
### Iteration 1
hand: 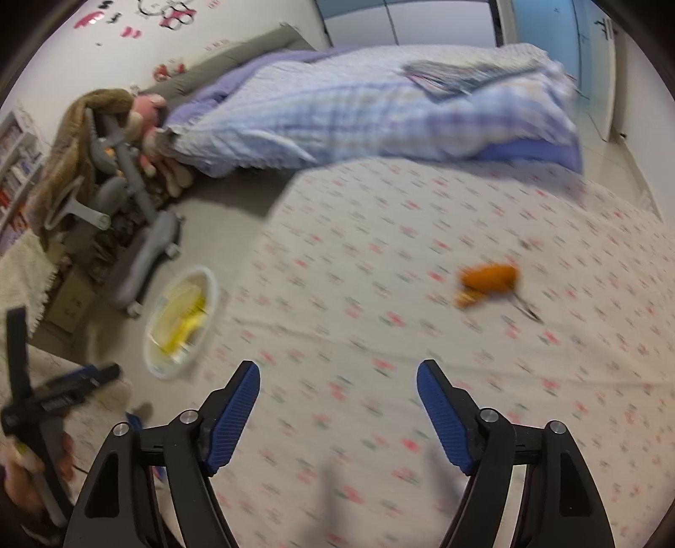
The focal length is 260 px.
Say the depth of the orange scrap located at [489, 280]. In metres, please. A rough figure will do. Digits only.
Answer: 0.20
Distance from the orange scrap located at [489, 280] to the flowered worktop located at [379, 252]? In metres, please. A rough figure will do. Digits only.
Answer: 0.12
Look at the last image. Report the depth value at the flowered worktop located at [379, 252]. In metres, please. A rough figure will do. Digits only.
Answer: 0.28

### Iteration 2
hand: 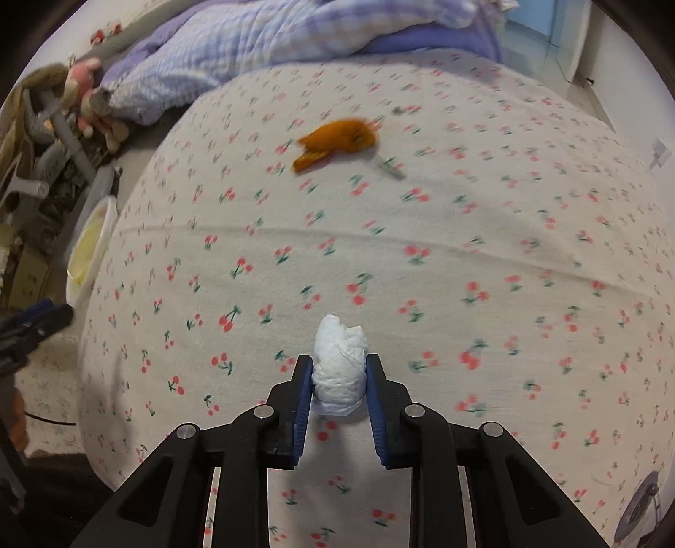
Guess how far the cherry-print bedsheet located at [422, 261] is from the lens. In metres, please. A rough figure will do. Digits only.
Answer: 0.15
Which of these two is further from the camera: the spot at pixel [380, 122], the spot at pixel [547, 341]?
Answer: spot at pixel [380, 122]
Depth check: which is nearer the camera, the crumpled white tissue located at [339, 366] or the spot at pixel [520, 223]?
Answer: crumpled white tissue located at [339, 366]
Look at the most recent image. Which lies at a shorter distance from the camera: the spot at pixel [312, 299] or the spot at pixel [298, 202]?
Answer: spot at pixel [312, 299]
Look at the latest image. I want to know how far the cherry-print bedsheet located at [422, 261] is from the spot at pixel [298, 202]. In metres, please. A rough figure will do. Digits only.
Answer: 0.10
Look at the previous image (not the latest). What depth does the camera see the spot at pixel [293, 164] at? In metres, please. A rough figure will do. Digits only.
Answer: 0.63
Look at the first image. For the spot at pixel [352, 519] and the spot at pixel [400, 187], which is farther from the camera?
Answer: spot at pixel [400, 187]
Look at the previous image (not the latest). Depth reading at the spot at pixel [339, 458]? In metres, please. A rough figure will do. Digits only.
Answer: 0.18
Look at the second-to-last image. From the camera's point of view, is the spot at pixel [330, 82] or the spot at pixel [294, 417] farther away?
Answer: spot at pixel [330, 82]
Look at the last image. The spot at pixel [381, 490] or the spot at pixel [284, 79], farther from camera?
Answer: spot at pixel [284, 79]
